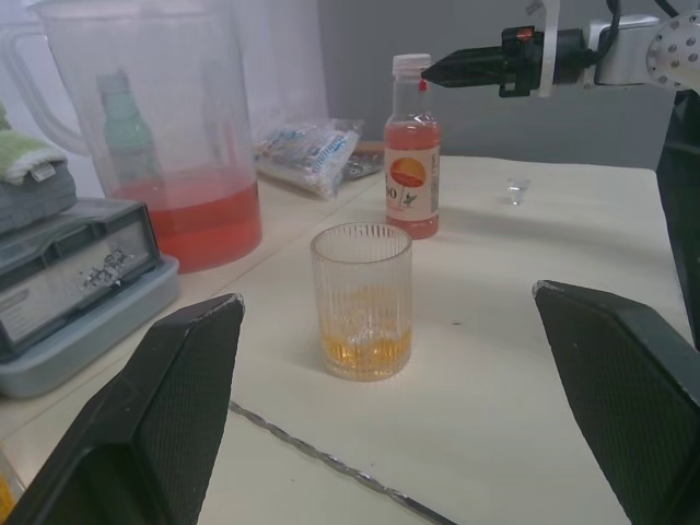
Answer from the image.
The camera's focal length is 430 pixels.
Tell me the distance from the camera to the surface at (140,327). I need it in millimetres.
374
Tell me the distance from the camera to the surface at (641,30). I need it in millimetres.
357
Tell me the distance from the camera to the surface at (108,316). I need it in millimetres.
340
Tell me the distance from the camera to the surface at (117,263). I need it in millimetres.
373
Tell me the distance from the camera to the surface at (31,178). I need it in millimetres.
348
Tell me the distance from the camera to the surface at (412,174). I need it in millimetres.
470
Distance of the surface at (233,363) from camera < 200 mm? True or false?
True
